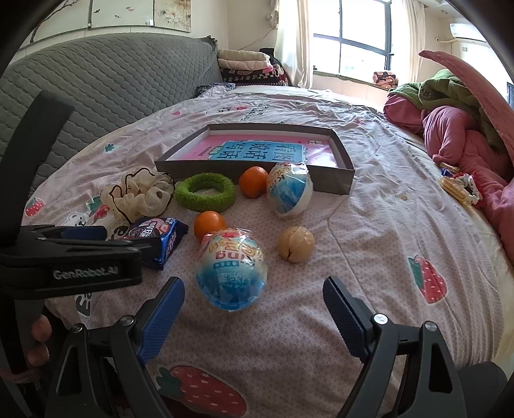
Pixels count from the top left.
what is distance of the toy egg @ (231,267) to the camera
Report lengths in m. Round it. 0.12 meters
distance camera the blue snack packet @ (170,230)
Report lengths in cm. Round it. 19 centimeters
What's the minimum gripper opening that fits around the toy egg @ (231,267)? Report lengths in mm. 48 millimeters
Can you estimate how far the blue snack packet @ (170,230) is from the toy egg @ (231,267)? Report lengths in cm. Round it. 10 centimeters
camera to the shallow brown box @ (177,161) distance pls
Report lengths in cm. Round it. 27 centimeters
